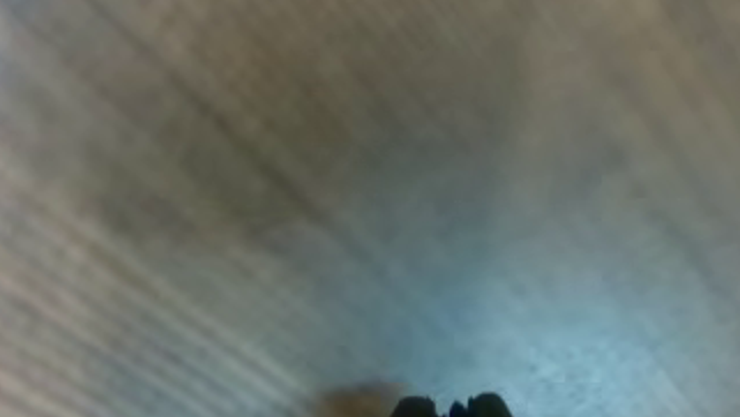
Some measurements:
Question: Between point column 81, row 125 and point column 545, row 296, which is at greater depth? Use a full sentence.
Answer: For point column 81, row 125 versus point column 545, row 296, the deeper object is point column 545, row 296.

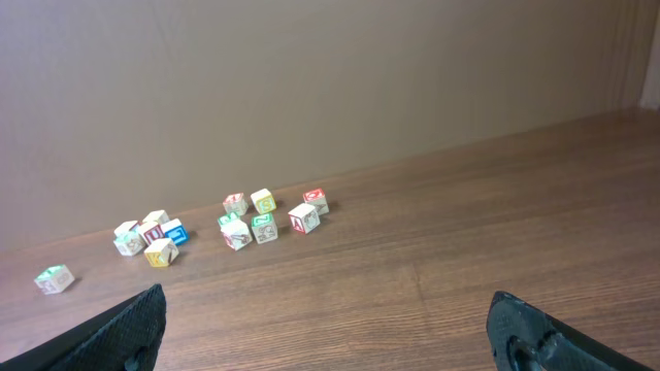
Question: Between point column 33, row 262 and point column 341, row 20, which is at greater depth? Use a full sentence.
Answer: For point column 33, row 262 versus point column 341, row 20, the deeper object is point column 33, row 262.

